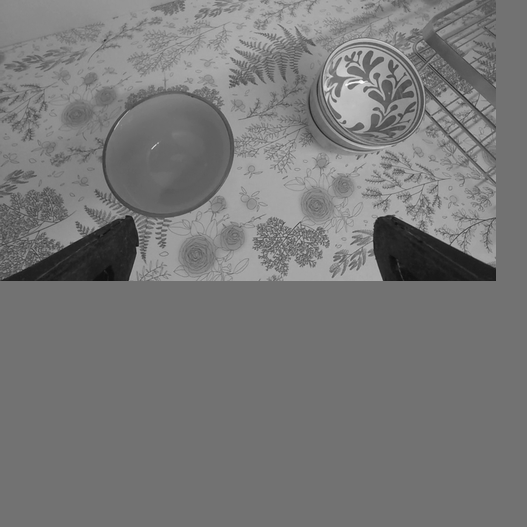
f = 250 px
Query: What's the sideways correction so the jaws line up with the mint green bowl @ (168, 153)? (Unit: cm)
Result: left: 9.0cm
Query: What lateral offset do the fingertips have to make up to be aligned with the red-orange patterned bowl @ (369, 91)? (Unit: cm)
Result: right: 13.9cm
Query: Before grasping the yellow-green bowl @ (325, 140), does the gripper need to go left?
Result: no
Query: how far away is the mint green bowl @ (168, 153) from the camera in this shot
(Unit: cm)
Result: 27.0cm
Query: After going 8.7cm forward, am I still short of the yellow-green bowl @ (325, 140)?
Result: yes
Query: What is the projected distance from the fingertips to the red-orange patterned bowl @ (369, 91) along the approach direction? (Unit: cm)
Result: 22.6cm
